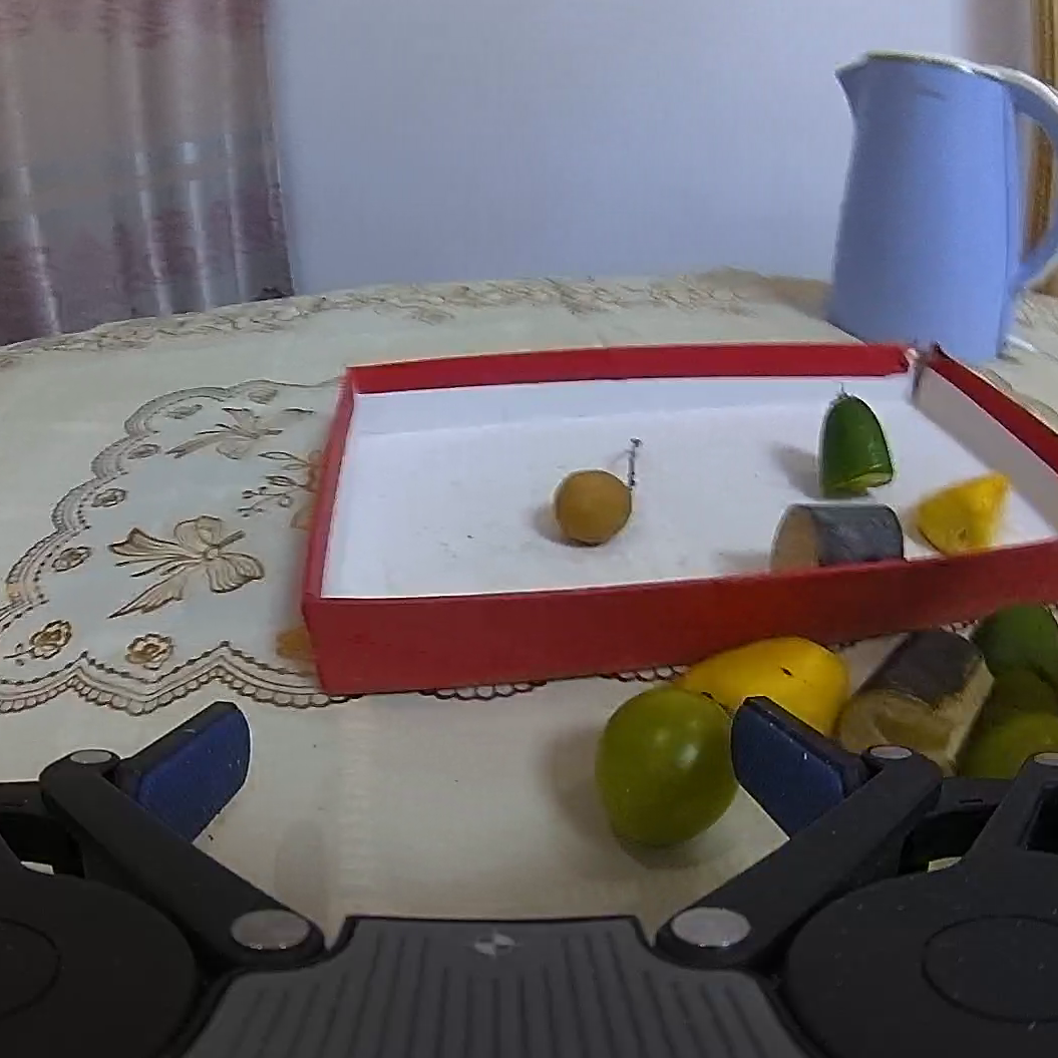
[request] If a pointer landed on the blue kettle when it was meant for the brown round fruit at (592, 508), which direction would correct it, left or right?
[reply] Left.
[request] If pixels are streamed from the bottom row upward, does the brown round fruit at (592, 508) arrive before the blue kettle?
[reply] Yes.
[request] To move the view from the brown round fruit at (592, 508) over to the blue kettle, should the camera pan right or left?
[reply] Right.
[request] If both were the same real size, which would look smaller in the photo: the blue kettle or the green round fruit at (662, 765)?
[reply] The blue kettle.
